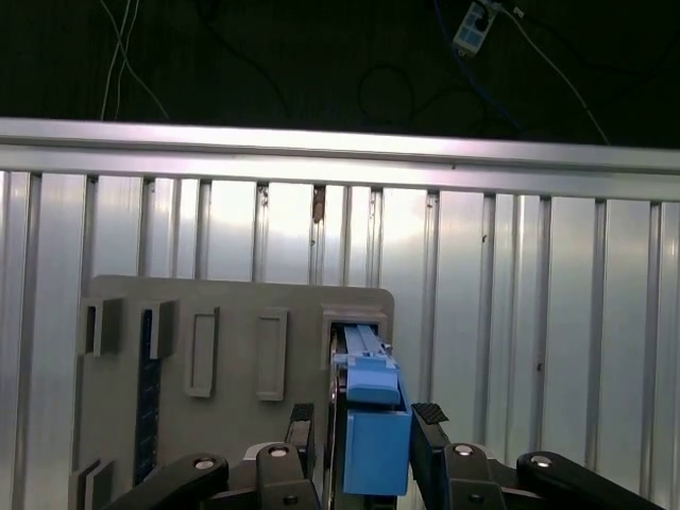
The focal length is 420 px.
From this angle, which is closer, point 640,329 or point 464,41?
point 640,329

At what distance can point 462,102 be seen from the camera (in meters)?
1.121

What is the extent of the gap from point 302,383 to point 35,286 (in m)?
0.200

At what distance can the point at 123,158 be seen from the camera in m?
0.296

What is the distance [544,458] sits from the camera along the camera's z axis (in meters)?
0.109

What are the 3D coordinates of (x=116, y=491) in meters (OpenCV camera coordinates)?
(-0.149, 0.156, 0.281)

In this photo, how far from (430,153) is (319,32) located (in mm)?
986

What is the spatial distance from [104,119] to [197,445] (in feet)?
3.658

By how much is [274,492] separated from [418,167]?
9.73 inches

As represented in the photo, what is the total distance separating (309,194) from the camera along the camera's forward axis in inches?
11.67

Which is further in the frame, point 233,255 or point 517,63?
point 517,63

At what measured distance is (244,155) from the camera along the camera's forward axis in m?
0.299

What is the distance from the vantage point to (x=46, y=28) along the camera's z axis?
113.3cm

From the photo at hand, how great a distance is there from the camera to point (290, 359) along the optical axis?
284 mm

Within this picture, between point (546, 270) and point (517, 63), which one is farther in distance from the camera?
point (517, 63)

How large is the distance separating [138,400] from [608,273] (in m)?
0.326

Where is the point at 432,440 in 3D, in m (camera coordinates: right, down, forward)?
(0.028, 0.053, 0.123)

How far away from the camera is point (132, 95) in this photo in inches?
44.25

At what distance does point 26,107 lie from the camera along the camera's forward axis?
44.39 inches

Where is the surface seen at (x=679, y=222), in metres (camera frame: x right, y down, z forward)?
(0.244, -0.026, 0.297)

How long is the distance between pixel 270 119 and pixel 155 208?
0.889 metres
